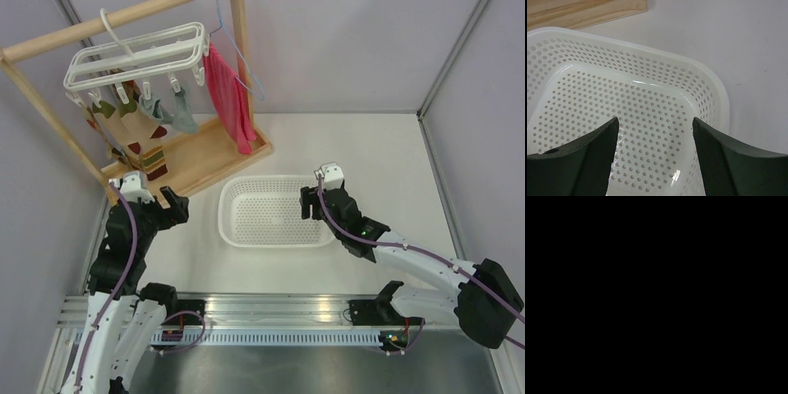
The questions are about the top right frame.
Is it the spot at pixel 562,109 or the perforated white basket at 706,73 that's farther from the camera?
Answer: the spot at pixel 562,109
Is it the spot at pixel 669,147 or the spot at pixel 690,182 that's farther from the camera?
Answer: the spot at pixel 669,147
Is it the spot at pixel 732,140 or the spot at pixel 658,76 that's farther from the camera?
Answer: the spot at pixel 658,76
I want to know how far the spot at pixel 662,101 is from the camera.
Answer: 11.7 inches
